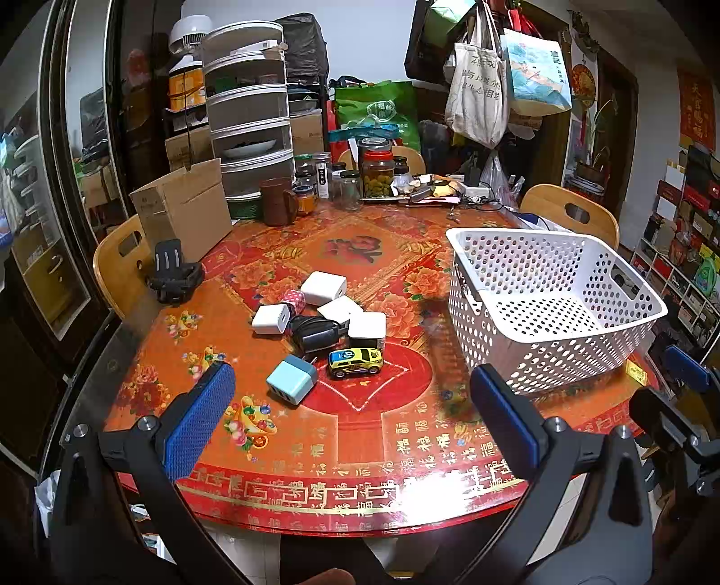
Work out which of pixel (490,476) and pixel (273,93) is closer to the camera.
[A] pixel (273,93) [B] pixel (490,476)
[B]

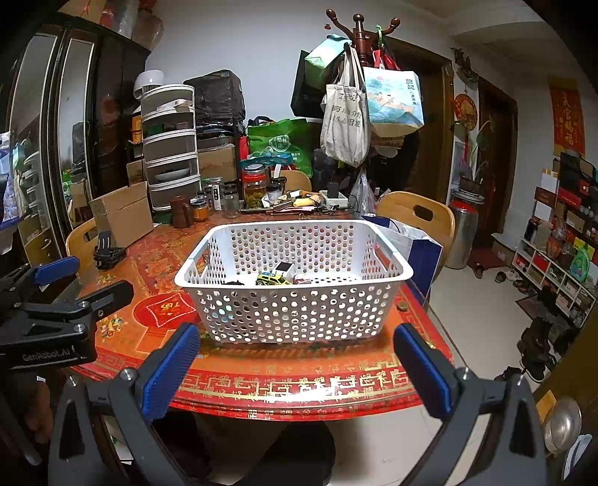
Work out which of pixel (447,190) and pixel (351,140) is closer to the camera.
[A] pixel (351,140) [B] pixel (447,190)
[A]

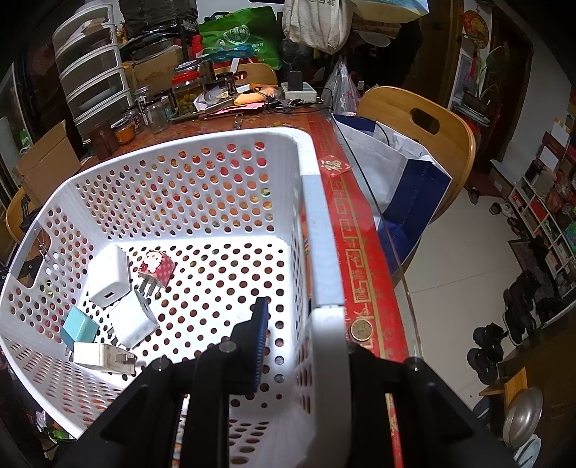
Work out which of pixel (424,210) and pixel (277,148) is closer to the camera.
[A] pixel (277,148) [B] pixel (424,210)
[A]

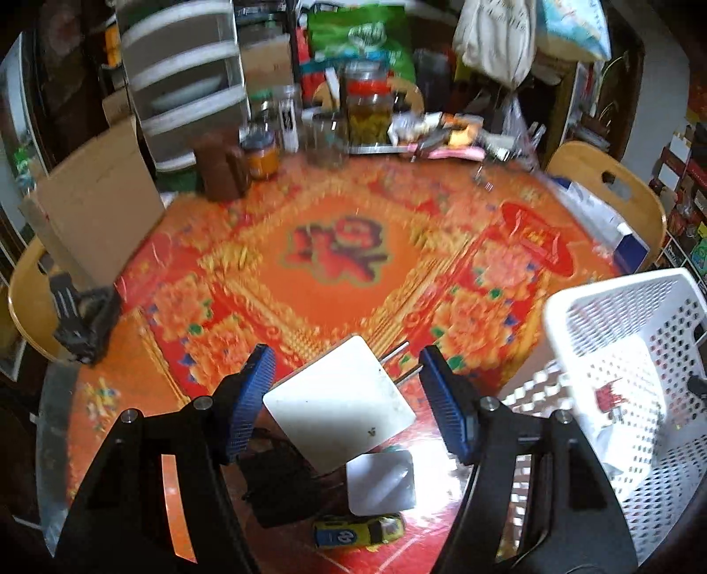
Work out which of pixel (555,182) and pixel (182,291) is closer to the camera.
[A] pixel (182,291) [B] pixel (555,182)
[A]

